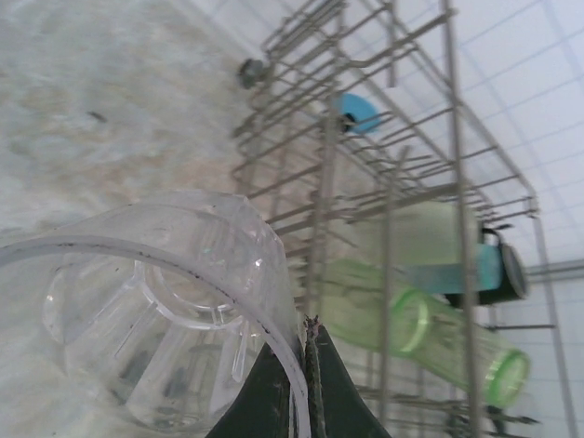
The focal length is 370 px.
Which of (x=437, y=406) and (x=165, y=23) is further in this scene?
(x=437, y=406)

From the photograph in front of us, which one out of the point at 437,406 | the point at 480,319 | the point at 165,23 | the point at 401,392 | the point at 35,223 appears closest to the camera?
the point at 35,223

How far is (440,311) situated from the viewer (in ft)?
1.316

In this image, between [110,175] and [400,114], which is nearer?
[110,175]

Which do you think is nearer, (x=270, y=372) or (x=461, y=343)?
(x=270, y=372)

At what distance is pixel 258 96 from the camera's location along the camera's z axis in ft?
1.439

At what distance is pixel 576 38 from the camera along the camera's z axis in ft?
1.297

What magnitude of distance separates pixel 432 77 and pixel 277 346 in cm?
47.5

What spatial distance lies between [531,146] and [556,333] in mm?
486

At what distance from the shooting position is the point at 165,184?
0.327 meters

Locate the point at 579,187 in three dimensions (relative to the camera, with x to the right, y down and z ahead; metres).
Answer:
(0.475, -0.052, 0.596)

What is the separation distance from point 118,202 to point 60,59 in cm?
12.4

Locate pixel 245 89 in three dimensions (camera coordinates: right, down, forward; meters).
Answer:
(-0.055, -0.152, 0.428)

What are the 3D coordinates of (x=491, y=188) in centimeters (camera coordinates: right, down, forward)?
(34.8, -5.4, 63.3)

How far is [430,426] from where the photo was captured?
502 mm

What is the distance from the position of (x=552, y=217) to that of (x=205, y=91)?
2.177 feet

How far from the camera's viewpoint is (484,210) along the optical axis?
68.1 centimetres

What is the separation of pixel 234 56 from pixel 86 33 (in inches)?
6.53

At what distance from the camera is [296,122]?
0.471 metres

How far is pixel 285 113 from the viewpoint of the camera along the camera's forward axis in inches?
18.18

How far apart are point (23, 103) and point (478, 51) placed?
0.459 metres

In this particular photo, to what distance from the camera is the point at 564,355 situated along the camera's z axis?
0.756m

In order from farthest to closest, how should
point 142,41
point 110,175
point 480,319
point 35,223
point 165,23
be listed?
point 480,319, point 165,23, point 142,41, point 110,175, point 35,223
